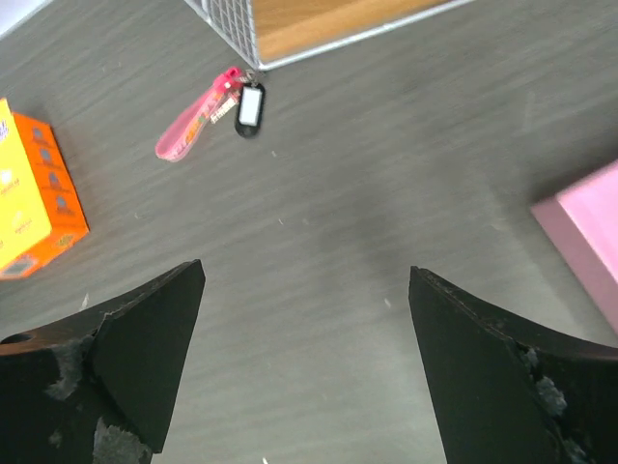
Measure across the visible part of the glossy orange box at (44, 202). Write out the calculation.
True size ≈ 15.0 cm
Endpoints: (44, 123), (44, 266)
Size in pixels = 266 - 123 = 143 px
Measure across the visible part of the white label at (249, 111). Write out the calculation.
True size ≈ 3.2 cm
Endpoints: (247, 125), (253, 88)
Size in pixels = sqrt((253 - 247)^2 + (125 - 88)^2) = 37 px
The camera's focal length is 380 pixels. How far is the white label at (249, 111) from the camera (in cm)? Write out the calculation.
Depth = focal length * true size / size in pixels = 380 * 3.2 / 37 = 32.9 cm
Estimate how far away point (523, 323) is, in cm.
9.0
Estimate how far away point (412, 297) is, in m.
0.146
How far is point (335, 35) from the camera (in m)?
0.294
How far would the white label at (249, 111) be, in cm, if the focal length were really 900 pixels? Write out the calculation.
Depth = focal length * true size / size in pixels = 900 * 3.2 / 37 = 77.8 cm
